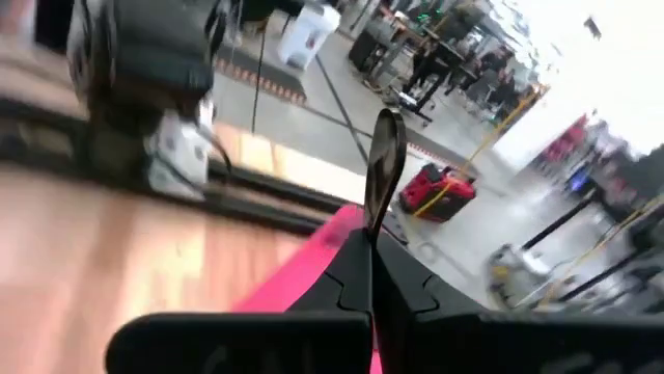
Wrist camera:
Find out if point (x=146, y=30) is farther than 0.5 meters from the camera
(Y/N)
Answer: N
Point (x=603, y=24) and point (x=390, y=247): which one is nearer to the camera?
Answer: point (x=390, y=247)
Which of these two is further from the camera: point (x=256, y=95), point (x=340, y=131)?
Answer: point (x=340, y=131)
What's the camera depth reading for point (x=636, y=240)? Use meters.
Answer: approx. 2.37 meters
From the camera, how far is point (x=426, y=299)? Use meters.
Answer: approx. 0.06 meters
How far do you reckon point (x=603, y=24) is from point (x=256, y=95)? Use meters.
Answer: approx. 4.65 meters
